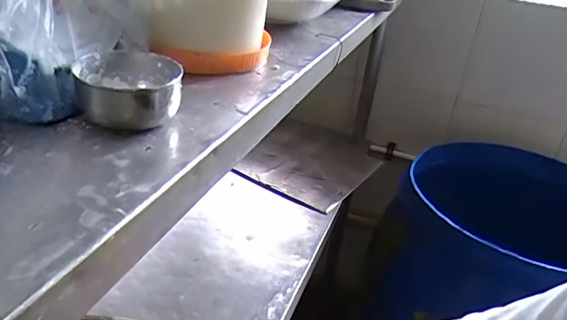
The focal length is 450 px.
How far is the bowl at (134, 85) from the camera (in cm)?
32.2
